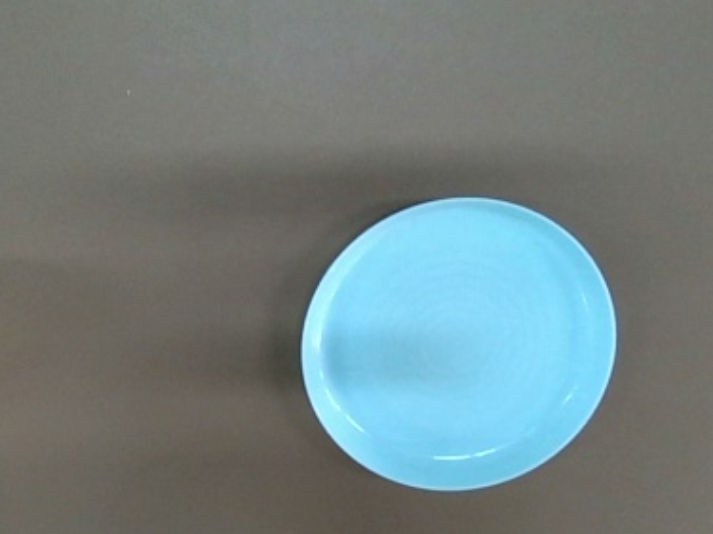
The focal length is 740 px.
the depth at the spot at (x=4, y=291)? [centimetres] -> 43.0
Could you estimate how far the spot at (x=54, y=232) is from the camera? [centimetres] -> 42.3
What is the distance between the spot at (x=75, y=198) and the spot at (x=295, y=449), measured point to point? [centimetres] -> 20.3
which one is more distant the spot at (x=548, y=508) or the spot at (x=75, y=198) -> spot at (x=548, y=508)
Looking at this photo, what's the depth of the spot at (x=413, y=162)? [centimetres] -> 42.1
Find the distance between the spot at (x=295, y=449) and the camera. [centimetres] -> 46.4
